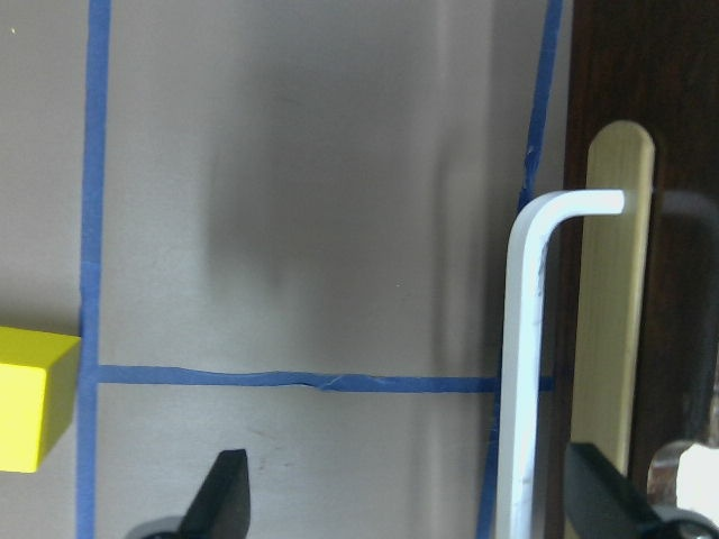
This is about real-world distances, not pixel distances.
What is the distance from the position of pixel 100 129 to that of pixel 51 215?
0.05 m

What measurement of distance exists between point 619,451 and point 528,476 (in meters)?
0.04

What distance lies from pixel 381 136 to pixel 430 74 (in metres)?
0.04

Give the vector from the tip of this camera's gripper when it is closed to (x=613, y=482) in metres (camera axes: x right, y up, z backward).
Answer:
(0.046, 0.008, 0.039)

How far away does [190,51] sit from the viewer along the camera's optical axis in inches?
10.56

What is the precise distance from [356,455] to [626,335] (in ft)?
0.61

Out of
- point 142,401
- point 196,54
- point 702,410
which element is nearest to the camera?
point 702,410

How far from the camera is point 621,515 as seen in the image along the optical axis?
0.369ft

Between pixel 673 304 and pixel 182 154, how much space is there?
23.6 cm

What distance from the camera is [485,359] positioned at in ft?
1.08

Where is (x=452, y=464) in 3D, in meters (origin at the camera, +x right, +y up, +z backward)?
(0.058, -0.124, -0.334)

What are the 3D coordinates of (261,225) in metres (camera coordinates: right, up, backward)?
(-0.056, 0.026, -0.289)

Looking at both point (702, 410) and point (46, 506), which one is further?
point (46, 506)

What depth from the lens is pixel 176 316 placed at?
0.941 ft

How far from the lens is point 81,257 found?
273mm

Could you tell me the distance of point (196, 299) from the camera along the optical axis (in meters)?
0.29

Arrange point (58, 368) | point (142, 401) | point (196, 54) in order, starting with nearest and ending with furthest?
1. point (58, 368)
2. point (196, 54)
3. point (142, 401)

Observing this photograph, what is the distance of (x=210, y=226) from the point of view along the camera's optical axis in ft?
0.93

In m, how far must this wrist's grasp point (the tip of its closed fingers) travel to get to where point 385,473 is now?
0.18

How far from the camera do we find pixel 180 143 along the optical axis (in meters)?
0.27

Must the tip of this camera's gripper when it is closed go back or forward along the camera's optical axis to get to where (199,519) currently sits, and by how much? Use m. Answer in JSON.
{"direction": "back", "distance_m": 0.048}

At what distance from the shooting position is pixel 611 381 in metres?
0.20

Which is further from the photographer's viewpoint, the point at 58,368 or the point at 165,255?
the point at 165,255

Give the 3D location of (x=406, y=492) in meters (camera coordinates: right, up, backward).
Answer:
(0.028, -0.140, -0.331)

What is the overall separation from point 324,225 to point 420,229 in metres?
0.06

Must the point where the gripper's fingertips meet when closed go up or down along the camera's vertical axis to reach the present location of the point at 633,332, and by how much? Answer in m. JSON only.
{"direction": "up", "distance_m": 0.035}
